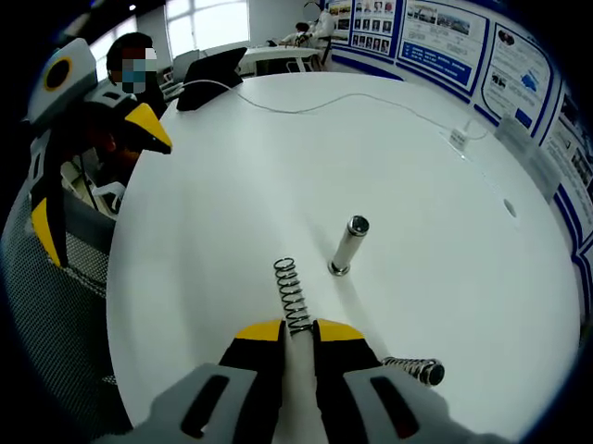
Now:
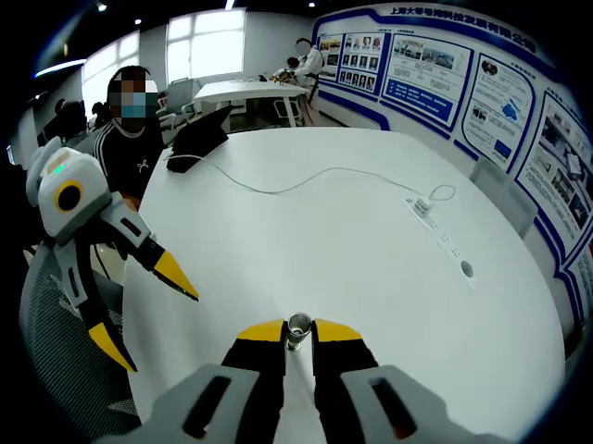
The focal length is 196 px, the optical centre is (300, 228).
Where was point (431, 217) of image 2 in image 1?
[467, 152]
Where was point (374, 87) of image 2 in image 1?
[389, 49]
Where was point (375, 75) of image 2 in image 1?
[389, 38]
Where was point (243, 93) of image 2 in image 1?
[252, 56]
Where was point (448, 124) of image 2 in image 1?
[468, 88]
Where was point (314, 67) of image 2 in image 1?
[326, 28]
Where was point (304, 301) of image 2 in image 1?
[342, 209]
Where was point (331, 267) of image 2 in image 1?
[371, 176]
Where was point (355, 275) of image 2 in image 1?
[401, 186]
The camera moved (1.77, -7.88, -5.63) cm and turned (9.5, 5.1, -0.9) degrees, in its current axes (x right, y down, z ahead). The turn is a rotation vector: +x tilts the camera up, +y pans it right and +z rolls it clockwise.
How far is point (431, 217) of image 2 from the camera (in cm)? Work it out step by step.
In image 1: (467, 152)
Lens distortion: too large to triangulate
Depth by eye ≈ 38.1 cm
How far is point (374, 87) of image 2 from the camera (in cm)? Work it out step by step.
In image 1: (389, 49)
Lens distortion: too large to triangulate
Depth by eye ≈ 210.7 cm
